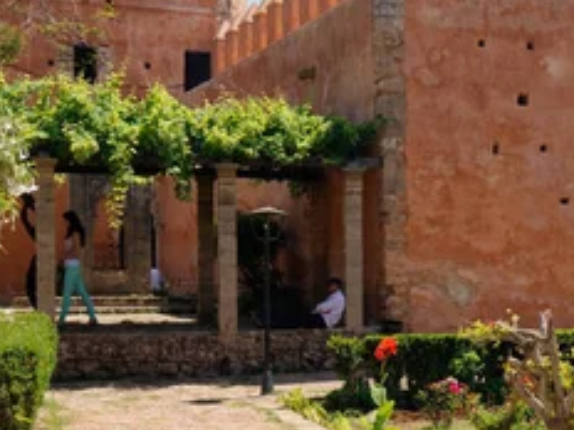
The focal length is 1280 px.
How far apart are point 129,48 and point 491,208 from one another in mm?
12358

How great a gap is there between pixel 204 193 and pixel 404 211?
193 inches

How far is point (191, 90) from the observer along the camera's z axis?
25.6m

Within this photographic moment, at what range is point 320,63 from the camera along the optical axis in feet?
58.8

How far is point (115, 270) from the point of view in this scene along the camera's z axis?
26140 mm

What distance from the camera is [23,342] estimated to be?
30.5 ft

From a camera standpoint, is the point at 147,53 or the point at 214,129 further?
the point at 147,53

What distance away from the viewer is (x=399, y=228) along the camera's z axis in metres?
15.4

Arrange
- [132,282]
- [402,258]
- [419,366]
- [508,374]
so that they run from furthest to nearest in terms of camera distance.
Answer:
[132,282]
[402,258]
[419,366]
[508,374]

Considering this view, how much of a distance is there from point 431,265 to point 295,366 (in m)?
2.14

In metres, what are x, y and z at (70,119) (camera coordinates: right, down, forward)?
(-2.49, -1.10, 15.46)

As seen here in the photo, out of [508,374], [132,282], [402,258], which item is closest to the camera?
[508,374]

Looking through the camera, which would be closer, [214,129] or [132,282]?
[214,129]

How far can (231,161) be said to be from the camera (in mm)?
15965

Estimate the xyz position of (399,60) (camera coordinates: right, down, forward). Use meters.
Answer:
(1.36, -1.87, 15.51)

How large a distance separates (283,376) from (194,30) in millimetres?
12639

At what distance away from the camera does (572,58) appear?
15.9 m

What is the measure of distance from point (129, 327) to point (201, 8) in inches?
448

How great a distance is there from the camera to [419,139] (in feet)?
50.9

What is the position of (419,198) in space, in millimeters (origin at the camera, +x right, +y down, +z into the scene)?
(1602, -200, 15477)

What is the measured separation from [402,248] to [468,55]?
8.31ft

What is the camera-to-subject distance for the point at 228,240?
1616 centimetres

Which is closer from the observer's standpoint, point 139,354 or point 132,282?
point 139,354
